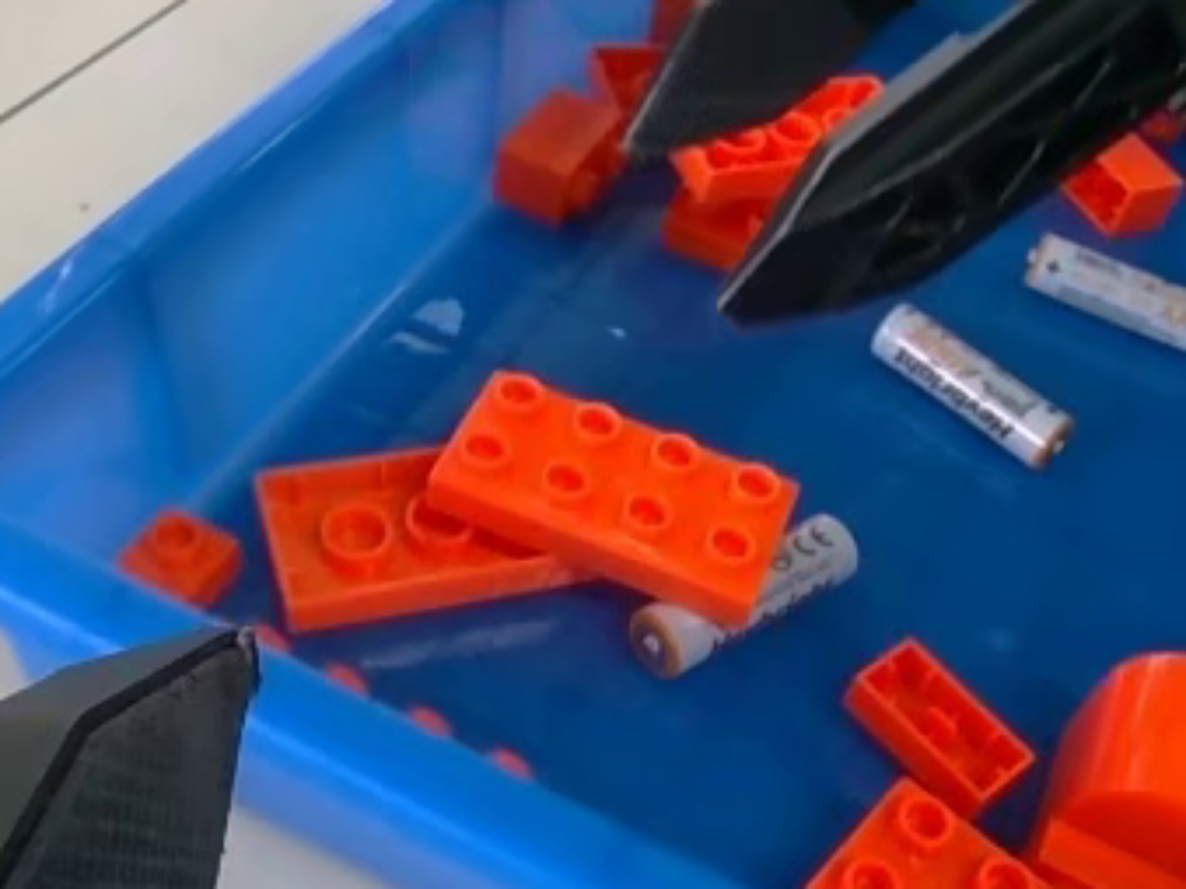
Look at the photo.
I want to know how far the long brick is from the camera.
It's roughly 23.4 cm from the lens.
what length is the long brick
I'd say 5.6 cm.
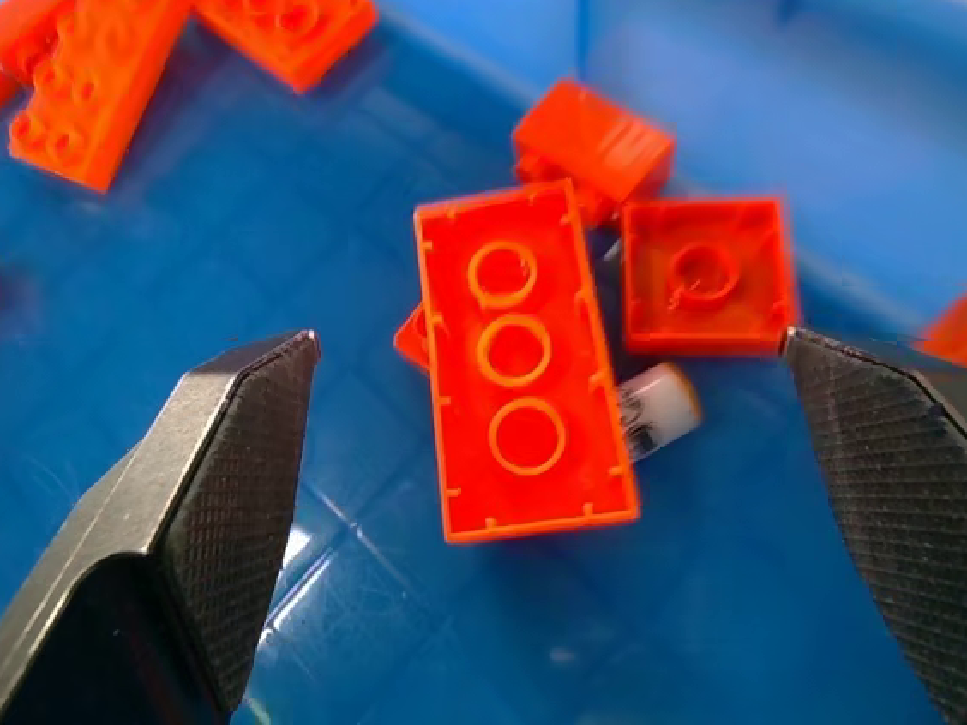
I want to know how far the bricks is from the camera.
It's roughly 12.9 cm from the lens.
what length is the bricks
I'd say 6.4 cm.
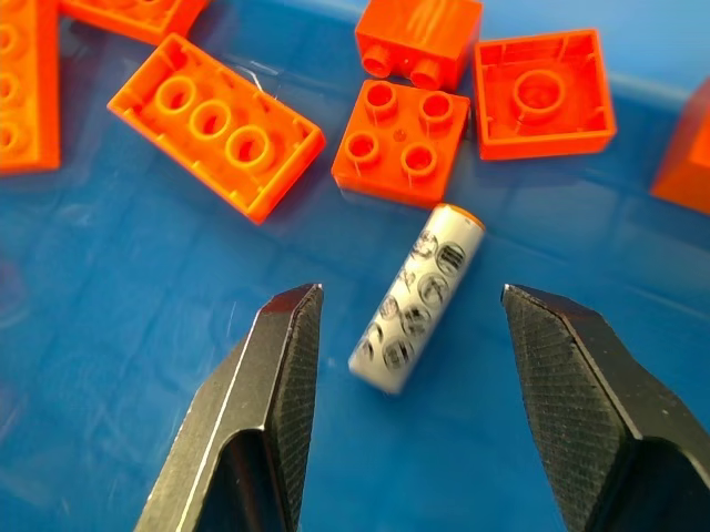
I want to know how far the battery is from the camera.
It's roughly 11.6 cm from the lens.
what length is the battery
I'd say 5.3 cm.
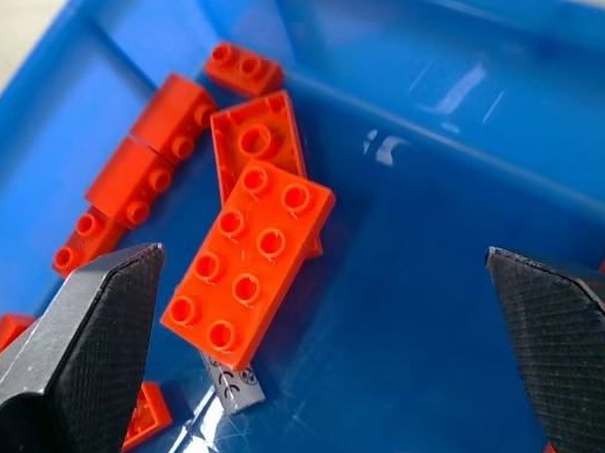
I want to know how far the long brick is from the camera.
It's roughly 14.2 cm from the lens.
